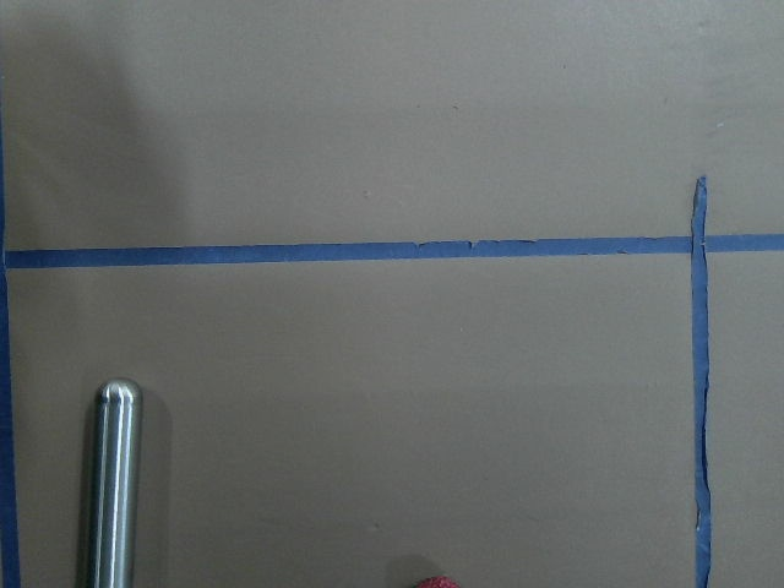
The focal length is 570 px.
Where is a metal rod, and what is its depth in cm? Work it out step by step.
Position in the image: (118, 401)
Edge pixels: (93, 482), (137, 484)
Size in pixels = √((137 − 93)² + (484 − 482)²) = 44 px
Real size ≈ 2.2 cm
Distance from the camera = focal length × real size ÷ size in pixels = 570 × 2.2 ÷ 44 = 28.5 cm
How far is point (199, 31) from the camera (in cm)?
31.9
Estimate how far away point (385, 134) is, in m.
0.326
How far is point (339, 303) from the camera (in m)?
0.325
